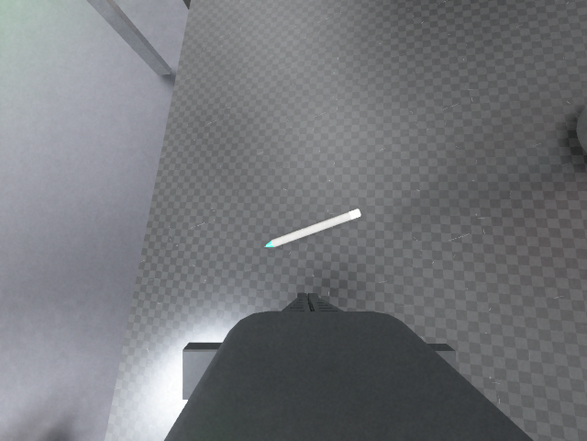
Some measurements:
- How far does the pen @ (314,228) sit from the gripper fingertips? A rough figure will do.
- About 10 centimetres
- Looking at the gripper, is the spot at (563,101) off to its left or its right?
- Right
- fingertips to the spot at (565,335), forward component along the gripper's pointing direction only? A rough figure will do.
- About 4 centimetres
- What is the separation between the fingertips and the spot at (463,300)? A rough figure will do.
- About 17 centimetres
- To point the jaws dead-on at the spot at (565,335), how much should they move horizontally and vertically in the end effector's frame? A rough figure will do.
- Right: 23 centimetres, down: 4 centimetres
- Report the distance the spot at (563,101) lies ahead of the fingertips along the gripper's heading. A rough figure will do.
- About 7 centimetres
